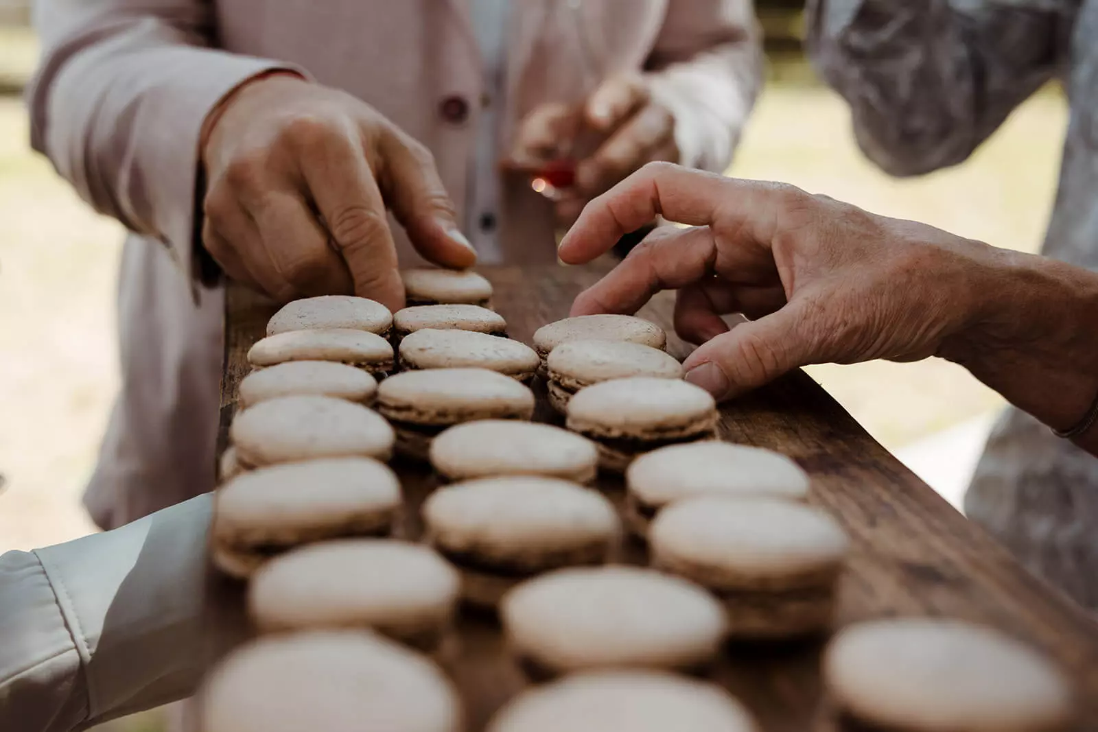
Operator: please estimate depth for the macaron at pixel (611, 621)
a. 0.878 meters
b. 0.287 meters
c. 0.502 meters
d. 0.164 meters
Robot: b
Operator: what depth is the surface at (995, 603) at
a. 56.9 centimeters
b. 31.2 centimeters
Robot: b
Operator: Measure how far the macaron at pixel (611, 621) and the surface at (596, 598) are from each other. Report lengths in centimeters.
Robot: 0.7 centimeters
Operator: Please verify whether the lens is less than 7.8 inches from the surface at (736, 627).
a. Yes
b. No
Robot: b
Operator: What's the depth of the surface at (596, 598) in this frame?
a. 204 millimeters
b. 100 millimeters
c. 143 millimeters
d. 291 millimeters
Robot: d
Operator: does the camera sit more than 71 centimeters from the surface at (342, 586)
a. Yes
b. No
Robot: b
